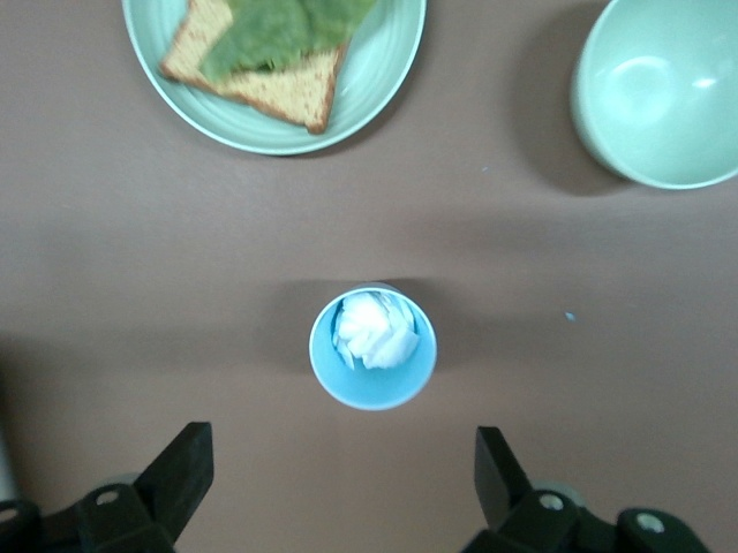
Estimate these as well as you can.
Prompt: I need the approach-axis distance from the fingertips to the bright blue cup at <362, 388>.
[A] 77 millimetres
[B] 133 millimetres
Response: [B] 133 millimetres

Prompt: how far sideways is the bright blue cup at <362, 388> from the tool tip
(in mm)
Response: right by 3 millimetres

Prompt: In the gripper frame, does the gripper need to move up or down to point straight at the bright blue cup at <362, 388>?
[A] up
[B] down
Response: [B] down

